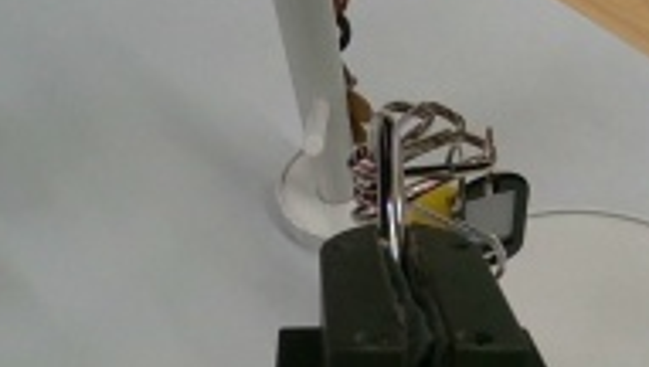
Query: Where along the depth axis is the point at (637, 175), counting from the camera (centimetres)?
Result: Somewhere near 34.9 centimetres.
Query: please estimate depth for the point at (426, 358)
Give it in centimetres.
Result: 8.3 centimetres, roughly.
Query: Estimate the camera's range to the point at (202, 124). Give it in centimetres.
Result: The depth is 40.0 centimetres.
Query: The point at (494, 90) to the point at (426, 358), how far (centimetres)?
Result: Around 32.1 centimetres, point to point.
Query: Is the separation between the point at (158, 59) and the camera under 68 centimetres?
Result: yep
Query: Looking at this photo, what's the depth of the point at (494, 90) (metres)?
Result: Roughly 0.387 metres from the viewpoint.
